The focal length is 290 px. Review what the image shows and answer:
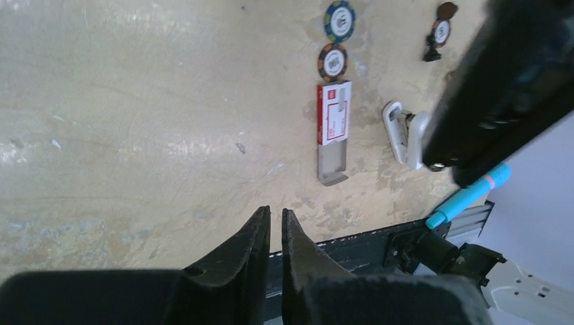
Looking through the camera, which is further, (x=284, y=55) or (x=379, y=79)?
(x=379, y=79)

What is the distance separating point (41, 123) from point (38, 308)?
0.232 m

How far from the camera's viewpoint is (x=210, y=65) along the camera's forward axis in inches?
9.75

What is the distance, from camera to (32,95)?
194 mm

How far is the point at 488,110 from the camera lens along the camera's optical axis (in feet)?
0.470

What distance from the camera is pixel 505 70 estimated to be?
129mm

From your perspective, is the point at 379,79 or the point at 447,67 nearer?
the point at 379,79

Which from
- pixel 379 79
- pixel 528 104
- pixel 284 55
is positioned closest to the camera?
pixel 528 104

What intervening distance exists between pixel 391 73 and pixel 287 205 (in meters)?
0.213

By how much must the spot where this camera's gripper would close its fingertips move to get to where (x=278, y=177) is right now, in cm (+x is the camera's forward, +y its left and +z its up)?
(18.6, 0.7, 1.0)

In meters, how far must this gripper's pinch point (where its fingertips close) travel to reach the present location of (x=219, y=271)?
0.078

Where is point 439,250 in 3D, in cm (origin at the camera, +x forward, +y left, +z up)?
(51.9, -26.6, -15.3)

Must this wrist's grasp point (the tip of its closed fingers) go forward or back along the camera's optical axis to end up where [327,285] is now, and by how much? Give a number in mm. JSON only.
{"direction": "back", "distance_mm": 116}

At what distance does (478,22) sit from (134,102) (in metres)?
0.477

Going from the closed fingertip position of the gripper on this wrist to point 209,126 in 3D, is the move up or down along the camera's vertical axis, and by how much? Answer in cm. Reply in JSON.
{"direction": "up", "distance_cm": 5.9}

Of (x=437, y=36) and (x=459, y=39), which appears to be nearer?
(x=437, y=36)

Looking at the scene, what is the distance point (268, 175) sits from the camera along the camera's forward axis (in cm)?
32.5

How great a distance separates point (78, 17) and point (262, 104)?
15.4 centimetres

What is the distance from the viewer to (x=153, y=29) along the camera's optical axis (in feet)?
0.709

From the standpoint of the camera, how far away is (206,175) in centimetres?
28.5

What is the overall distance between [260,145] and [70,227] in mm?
179

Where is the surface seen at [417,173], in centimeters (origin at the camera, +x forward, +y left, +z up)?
(49.4, -21.5, -1.5)

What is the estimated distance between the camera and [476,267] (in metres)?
0.460

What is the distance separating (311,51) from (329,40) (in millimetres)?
25

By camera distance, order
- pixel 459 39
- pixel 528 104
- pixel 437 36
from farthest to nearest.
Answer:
1. pixel 459 39
2. pixel 437 36
3. pixel 528 104

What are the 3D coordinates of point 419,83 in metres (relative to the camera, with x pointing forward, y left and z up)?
(0.407, -0.179, 0.114)

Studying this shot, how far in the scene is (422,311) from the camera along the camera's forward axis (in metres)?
0.030
